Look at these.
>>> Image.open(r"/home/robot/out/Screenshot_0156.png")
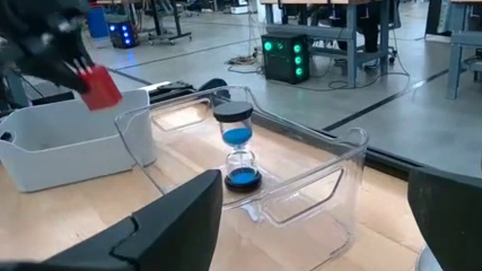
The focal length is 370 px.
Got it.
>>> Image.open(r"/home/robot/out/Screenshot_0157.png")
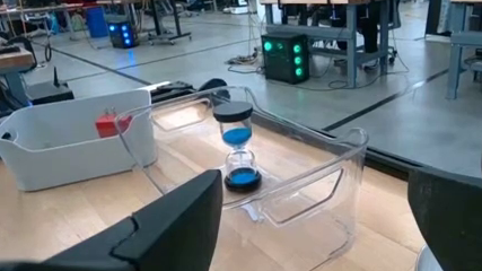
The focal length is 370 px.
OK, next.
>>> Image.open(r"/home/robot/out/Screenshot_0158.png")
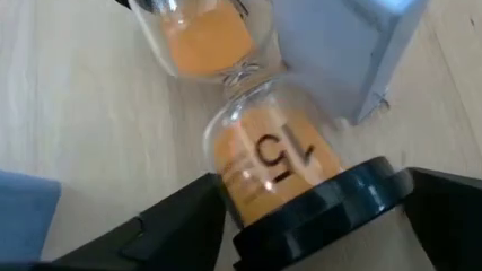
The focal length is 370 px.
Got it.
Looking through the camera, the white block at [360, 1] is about six centimetres away.
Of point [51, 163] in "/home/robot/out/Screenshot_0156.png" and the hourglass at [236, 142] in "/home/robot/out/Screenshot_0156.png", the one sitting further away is point [51, 163] in "/home/robot/out/Screenshot_0156.png".
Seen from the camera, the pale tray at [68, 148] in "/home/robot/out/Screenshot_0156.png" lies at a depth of fifty-two centimetres.
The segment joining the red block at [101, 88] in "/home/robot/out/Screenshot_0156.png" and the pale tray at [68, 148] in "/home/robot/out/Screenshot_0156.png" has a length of nine centimetres.
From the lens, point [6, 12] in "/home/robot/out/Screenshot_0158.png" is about fifteen centimetres away.
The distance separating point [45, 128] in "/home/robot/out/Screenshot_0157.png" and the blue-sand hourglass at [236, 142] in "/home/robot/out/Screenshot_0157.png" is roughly thirty-six centimetres.
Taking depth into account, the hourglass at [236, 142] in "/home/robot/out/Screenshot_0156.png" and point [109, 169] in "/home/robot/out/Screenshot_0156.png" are twenty-two centimetres apart.
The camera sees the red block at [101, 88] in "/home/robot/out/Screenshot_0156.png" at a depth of fifty-two centimetres.
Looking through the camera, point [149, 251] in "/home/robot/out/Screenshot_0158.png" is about six centimetres away.
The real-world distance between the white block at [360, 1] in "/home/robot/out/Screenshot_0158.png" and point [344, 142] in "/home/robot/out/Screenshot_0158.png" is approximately six centimetres.
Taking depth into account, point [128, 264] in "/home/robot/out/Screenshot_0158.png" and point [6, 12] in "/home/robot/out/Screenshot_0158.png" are fourteen centimetres apart.
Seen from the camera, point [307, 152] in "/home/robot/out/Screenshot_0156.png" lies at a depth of fifty-two centimetres.
